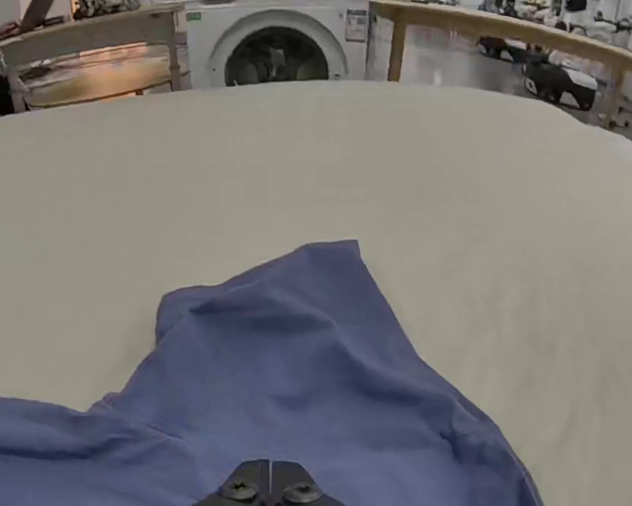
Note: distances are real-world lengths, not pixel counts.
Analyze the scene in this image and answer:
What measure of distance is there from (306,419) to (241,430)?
0.037m

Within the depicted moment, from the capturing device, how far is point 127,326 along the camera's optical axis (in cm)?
27.4

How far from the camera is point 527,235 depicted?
39.3 cm

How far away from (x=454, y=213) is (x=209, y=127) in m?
0.394

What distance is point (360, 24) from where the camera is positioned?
123.0 cm

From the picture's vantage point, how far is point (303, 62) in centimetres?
132.2

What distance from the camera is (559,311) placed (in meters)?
0.305

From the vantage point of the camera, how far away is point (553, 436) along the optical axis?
0.704 feet

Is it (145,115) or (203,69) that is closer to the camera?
(145,115)

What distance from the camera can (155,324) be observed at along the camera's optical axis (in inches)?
10.21

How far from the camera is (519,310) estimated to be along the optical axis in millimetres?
304

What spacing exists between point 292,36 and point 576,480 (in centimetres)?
137.7

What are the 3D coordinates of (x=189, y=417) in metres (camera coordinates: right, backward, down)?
(-0.069, -0.210, 0.090)

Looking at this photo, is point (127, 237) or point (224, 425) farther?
point (127, 237)

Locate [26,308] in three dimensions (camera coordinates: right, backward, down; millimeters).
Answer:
(-233, -280, 42)

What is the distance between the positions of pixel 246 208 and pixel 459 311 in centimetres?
22.5

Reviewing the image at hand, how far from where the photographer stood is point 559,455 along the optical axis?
0.667ft

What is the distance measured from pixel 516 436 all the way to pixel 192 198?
0.369 metres

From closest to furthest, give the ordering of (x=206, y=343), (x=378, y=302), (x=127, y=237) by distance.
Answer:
(x=206, y=343)
(x=378, y=302)
(x=127, y=237)

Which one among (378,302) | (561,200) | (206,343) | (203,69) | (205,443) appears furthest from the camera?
(203,69)

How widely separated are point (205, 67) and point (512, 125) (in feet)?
3.281

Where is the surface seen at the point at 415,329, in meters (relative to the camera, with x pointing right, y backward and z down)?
(0.070, -0.284, 0.053)

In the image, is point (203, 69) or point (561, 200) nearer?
point (561, 200)
